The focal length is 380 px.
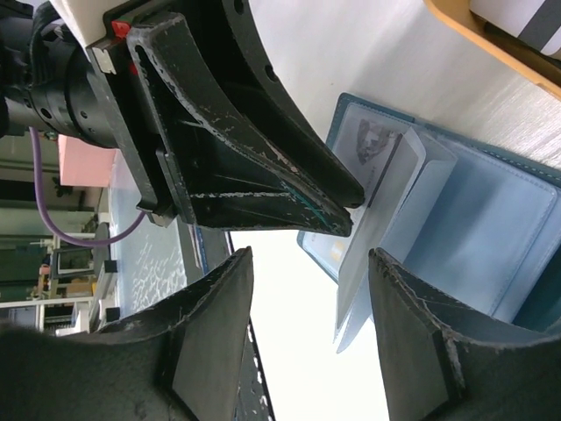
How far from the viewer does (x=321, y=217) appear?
0.177 m

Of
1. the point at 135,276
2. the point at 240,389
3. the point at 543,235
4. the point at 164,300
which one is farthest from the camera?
the point at 135,276

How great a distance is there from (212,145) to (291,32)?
0.165 metres

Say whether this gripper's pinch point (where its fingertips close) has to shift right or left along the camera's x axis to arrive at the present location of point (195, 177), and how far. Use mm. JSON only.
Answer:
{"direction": "left", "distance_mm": 51}

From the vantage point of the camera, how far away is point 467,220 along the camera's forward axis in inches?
5.75

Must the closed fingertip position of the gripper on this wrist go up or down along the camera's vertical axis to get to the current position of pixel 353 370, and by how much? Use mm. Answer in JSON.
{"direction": "down", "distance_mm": 74}

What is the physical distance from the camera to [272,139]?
0.619 feet

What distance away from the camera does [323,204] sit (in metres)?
0.172

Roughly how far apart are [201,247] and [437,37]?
315 millimetres

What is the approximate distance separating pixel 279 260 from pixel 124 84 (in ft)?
0.557

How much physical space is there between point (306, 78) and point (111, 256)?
0.781 m

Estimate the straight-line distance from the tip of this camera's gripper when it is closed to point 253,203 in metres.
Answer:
0.050

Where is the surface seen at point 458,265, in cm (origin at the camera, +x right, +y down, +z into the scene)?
(7.2, 2.2, 14.7)

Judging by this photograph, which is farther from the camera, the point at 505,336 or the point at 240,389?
the point at 240,389

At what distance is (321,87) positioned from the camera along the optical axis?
0.253 metres

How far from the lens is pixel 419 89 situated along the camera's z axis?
0.182 metres

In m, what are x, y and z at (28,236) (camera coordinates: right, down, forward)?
(-2.909, 0.301, 4.641)

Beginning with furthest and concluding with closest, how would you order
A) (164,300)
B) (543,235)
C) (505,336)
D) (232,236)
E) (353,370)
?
1. (232,236)
2. (353,370)
3. (543,235)
4. (164,300)
5. (505,336)

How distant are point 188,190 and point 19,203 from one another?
5585mm

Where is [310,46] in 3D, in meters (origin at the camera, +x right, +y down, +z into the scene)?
(0.022, -0.116, 0.267)

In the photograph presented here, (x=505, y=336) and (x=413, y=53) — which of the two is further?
(x=413, y=53)

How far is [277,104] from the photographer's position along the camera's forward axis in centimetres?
18.0

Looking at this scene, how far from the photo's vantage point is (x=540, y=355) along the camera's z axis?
0.039 metres

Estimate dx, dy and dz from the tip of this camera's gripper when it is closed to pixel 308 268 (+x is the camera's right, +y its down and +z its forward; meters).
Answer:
(0.007, 0.022, 0.106)

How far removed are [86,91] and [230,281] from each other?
122 millimetres

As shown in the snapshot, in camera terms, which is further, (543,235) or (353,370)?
(353,370)

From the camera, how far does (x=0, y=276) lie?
424.6cm
